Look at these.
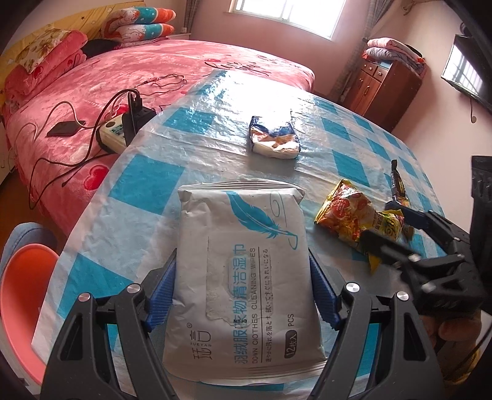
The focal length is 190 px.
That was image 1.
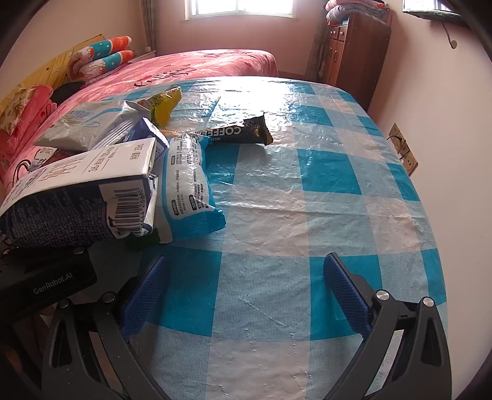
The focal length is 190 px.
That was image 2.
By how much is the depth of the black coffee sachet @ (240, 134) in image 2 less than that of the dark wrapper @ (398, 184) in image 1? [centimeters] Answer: 4.7 cm
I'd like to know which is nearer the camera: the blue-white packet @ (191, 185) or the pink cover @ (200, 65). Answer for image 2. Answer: the blue-white packet
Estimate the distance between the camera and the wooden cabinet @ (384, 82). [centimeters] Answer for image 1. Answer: approx. 91.2 cm
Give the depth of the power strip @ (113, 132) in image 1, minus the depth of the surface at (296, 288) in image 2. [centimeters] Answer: 17.5 cm
